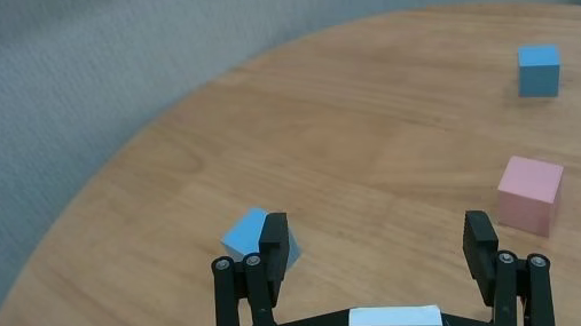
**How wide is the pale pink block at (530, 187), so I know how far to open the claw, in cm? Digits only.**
3.1

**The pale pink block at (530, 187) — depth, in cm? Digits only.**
25.4

